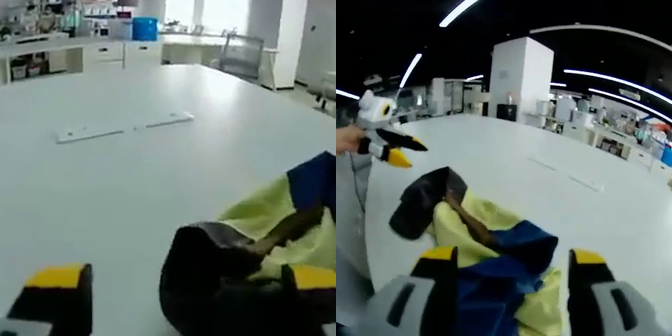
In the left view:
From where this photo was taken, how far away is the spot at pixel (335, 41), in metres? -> 3.731 m.
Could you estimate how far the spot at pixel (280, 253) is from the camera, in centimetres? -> The depth is 21.9 cm.
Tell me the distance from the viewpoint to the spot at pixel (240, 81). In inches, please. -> 38.7 in.
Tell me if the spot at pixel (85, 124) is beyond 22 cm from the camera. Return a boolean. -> true
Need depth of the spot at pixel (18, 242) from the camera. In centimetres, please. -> Around 25.4 cm.
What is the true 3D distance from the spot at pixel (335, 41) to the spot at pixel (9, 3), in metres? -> approx 7.155 m
